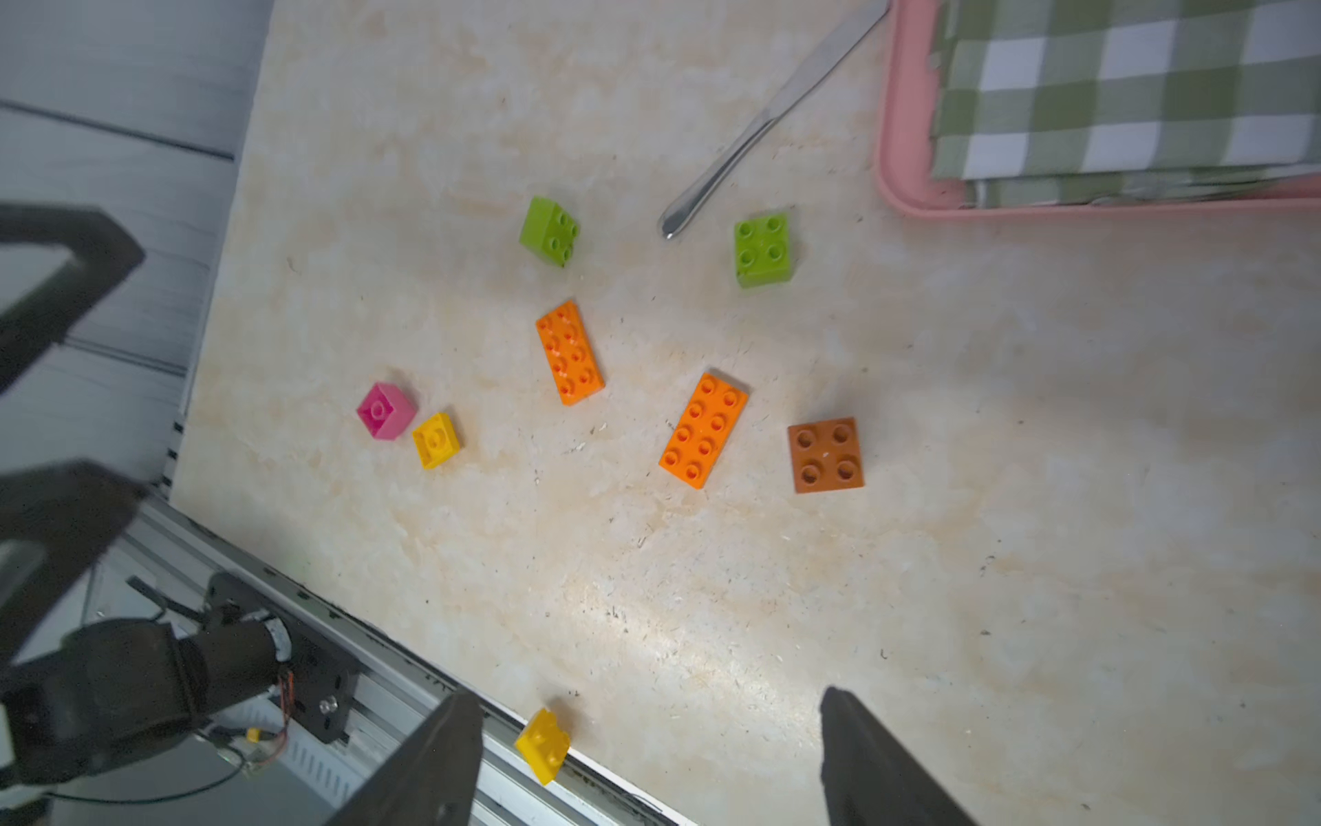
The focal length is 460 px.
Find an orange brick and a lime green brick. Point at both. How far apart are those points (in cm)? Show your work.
Orange brick: at (717, 403), depth ≈ 28.9 cm
Lime green brick: at (548, 233), depth ≈ 31.5 cm
Gap across the image ≈ 15.6 cm
Depth gap = 31.5 - 28.9 = 2.6 cm
Straight-line distance = √(gap across the image² + depth gap²) = √(15.6² + 2.6²) = 15.8 cm
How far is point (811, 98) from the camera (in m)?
0.286
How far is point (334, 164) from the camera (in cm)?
43.2
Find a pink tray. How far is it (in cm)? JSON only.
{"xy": [919, 196], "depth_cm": 26.1}
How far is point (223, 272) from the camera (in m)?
0.483
